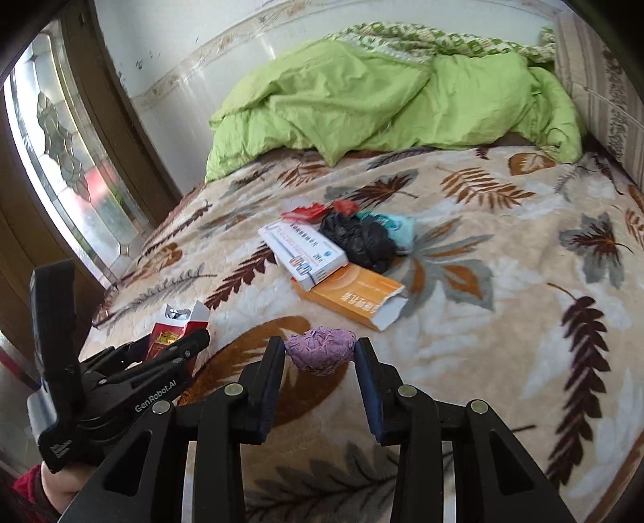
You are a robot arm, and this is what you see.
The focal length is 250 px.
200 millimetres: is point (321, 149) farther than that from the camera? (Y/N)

Y.

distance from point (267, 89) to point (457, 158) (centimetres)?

My estimate is 44.4 centimetres.

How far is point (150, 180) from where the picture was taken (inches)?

Point (150, 180) sits about 33.8 inches away.

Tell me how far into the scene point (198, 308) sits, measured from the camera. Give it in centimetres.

Looks like 20.4 centimetres.

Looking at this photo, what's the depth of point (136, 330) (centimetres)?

I'd estimate 29.3 centimetres.

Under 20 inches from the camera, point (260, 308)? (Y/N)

Y.

